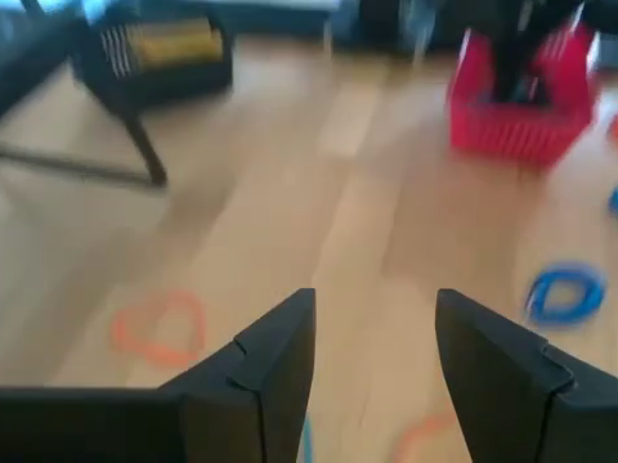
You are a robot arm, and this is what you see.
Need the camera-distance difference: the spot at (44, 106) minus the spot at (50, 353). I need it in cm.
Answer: About 18.8 centimetres.
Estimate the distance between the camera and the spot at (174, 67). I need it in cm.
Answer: About 41.2 centimetres.
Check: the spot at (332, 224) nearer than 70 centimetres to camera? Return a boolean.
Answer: True
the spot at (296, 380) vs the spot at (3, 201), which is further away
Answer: The spot at (3, 201).
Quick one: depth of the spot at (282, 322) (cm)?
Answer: About 8.4 centimetres.
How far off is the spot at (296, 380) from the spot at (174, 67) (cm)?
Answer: About 40.3 centimetres.
